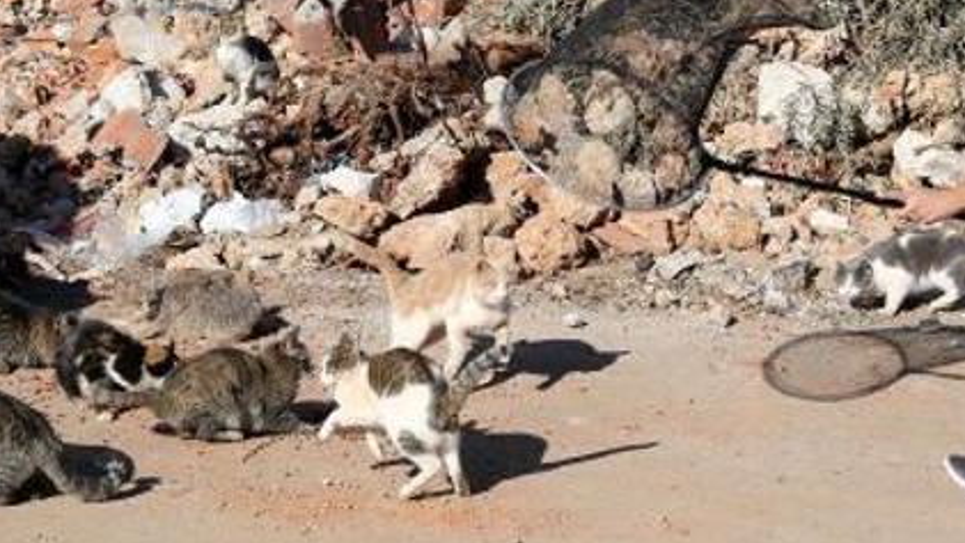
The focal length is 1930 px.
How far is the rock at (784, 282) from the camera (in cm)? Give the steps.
Opposite edges: (760, 285), (812, 285)
True size ≈ 22.4 cm
Size in the image = 812 − 760 = 52 px
Distance from the camera = focal length × true size / size in the image = 1930 × 22.4 / 52 = 831.4 cm
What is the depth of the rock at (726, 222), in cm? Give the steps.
Opposite edges: (688, 224), (764, 231)
True size ≈ 34.2 cm
Size in the image = √((764 − 688)² + (231 − 224)²) = 76 px
Distance from the camera = focal length × true size / size in the image = 1930 × 34.2 / 76 = 868.5 cm
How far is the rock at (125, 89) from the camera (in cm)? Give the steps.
Opposite edges: (98, 94), (152, 94)
True size ≈ 28.9 cm
Size in the image = 152 − 98 = 54 px
Distance from the camera = focal length × true size / size in the image = 1930 × 28.9 / 54 = 1032.9 cm
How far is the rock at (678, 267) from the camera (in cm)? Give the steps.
Opposite edges: (654, 274), (702, 253)
True size ≈ 23.3 cm
Size in the image = √((702 − 654)² + (274 − 253)²) = 52 px
Distance from the camera = focal length × true size / size in the image = 1930 × 23.3 / 52 = 864.8 cm
